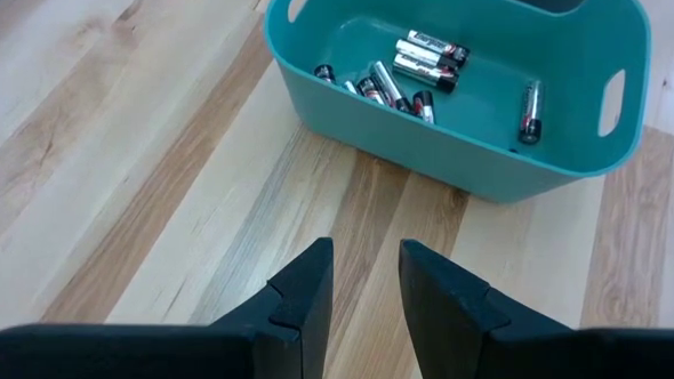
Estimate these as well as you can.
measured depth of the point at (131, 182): 247 mm.
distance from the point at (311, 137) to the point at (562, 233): 183 mm.
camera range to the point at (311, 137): 265 mm.
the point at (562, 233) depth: 246 mm.
